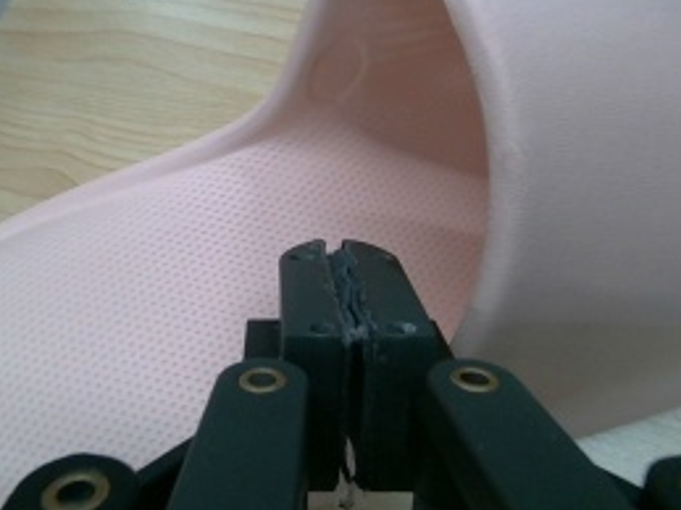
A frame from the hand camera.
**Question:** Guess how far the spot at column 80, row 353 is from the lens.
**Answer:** Roughly 131 mm.

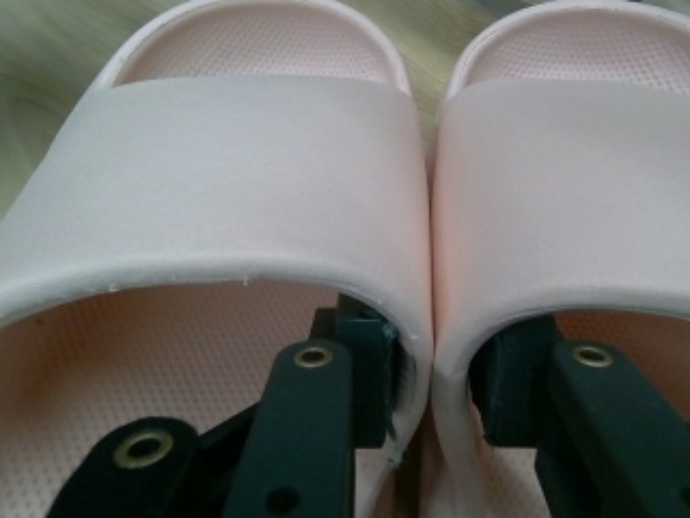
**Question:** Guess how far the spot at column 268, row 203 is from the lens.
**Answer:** Roughly 80 mm.

